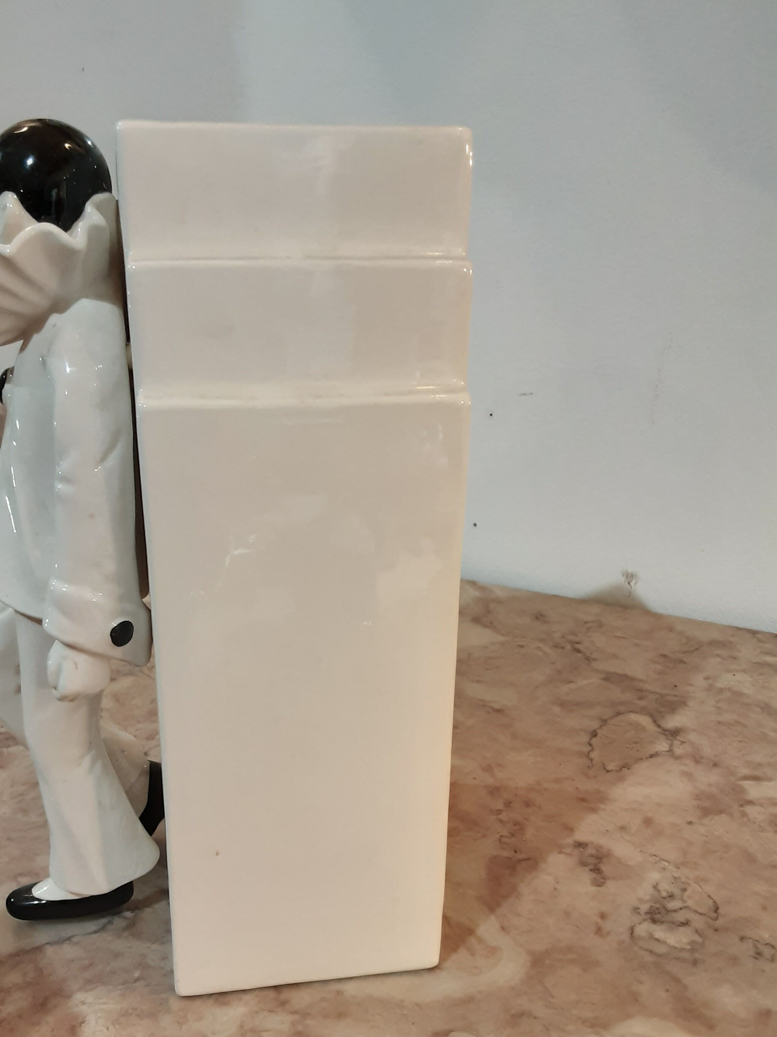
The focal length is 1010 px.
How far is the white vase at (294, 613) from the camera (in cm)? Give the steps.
Edge pixels: (294, 124), (294, 984)
Real size: about 33.5 cm
Apparent size = 984 - 124 = 860 px
Depth = focal length * real size / apparent size = 1010 * 33.5 / 860 = 39.3 cm
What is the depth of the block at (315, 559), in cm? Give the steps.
Edge pixels: (293, 126), (293, 981)
Real size: about 33.3 cm
Apparent size = 981 - 126 = 855 px
Depth = focal length * real size / apparent size = 1010 * 33.3 / 855 = 39.3 cm
